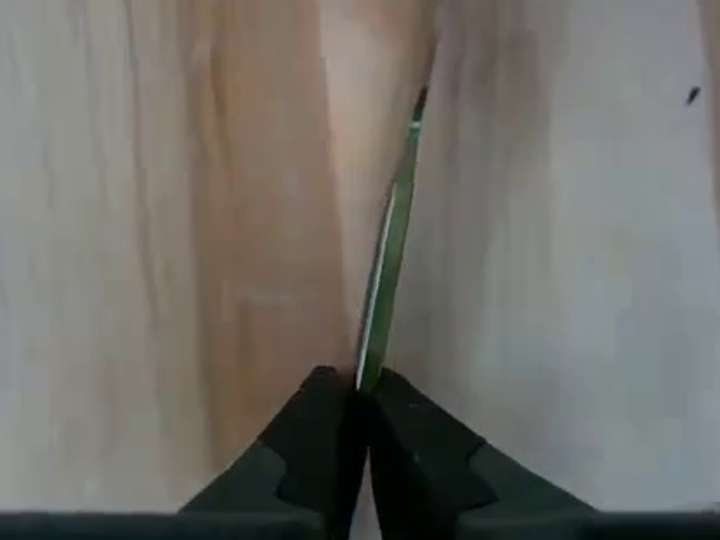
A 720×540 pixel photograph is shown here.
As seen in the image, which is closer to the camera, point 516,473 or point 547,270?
point 516,473

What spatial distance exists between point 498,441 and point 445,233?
1.72 inches

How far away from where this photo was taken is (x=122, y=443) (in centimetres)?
10.7

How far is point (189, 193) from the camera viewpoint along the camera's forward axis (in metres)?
0.111

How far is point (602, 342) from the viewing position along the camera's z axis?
0.119 metres

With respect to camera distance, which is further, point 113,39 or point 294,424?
point 113,39

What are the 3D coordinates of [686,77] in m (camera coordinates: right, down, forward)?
(0.066, -0.039, 0.123)

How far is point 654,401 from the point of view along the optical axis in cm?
12.0

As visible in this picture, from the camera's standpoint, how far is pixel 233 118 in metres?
0.112

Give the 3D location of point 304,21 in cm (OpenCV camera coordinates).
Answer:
(-1.1, -5.0, 11.4)

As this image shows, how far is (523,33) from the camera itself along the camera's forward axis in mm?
119

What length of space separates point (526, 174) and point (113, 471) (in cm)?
10.3

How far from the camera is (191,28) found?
11.1 cm

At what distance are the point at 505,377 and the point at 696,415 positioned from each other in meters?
0.040

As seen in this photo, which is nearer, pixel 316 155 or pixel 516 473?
pixel 516 473

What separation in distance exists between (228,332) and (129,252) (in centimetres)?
2.6

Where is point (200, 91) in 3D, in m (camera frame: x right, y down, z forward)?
(-0.032, -0.036, 0.111)

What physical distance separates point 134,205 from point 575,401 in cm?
9.8

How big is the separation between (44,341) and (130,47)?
0.202 ft

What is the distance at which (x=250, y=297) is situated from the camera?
4.36 inches

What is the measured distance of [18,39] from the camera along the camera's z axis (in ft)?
0.353
